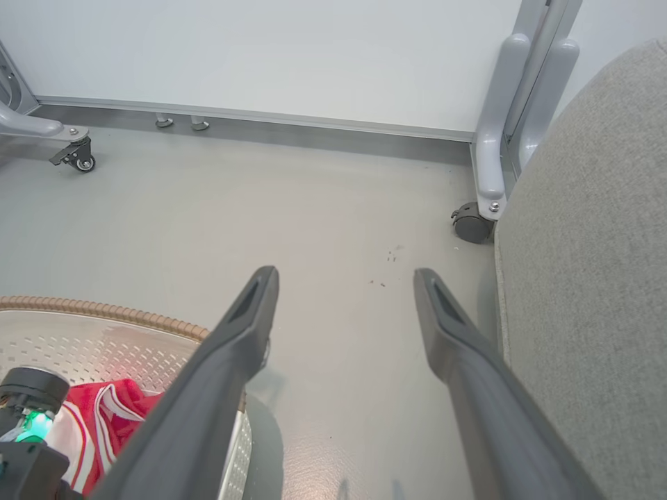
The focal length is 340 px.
Looking at this photo, would you say point (373,477) is nearer to the camera than point (61,273)? Write 1 for yes and 0 for no.
Answer: 1
What's the z-distance of point (314,163) from the camera? Give it in metres. Roughly is fine. Answer in a sentence.
Answer: The distance from the camera to point (314,163) is 0.66 m.
Could you check which is nearer to the camera, point (572,192) or point (299,56)? Answer in a sentence.
Answer: Between point (299,56) and point (572,192), the nearer to the camera turns out to be point (572,192).
For this image, is point (479,413) less than 0.1 m away from the camera? Write 1 for yes and 0 for no.
Answer: 1
Estimate the camera's range to point (574,342). Give it in metres. Roughly is fine. Answer in a sentence.
Answer: Relative to the camera, point (574,342) sits at a depth of 0.19 m.
